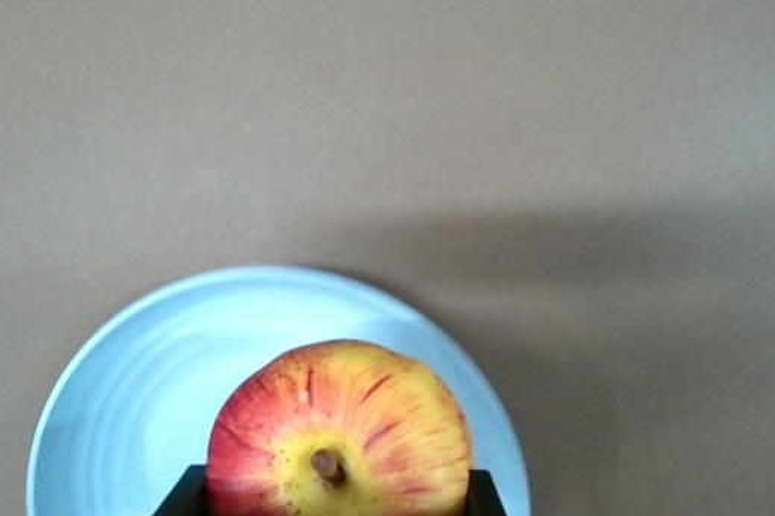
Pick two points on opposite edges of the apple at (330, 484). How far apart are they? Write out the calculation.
Physical size ≈ 6.3 cm
Opposite edges: (207, 466), (462, 505)
Apparent size = √((462 - 207)² + (505 - 466)²) = 258 px
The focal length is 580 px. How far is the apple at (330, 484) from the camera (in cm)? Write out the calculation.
Distance from the camera = focal length · physical size / apparent size = 580 · 6.3 / 258 = 14.2 cm
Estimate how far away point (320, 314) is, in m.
0.228
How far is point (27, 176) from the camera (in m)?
0.242
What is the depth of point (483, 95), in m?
0.227
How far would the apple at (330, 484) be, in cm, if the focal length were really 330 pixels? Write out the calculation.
Distance from the camera = focal length · physical size / apparent size = 330 · 6.3 / 258 = 8.1 cm
